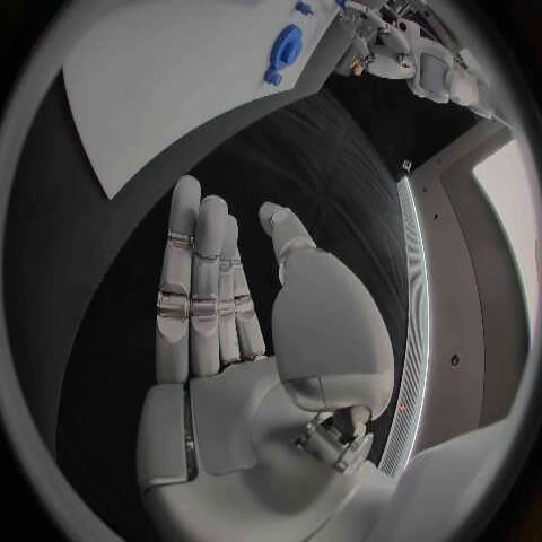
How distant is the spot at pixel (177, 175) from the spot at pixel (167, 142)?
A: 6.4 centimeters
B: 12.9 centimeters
A: 6.4 centimeters
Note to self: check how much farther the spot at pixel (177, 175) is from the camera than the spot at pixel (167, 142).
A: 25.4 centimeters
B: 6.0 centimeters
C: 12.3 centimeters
B: 6.0 centimeters
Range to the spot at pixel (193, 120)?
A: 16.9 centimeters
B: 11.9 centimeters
B: 11.9 centimeters
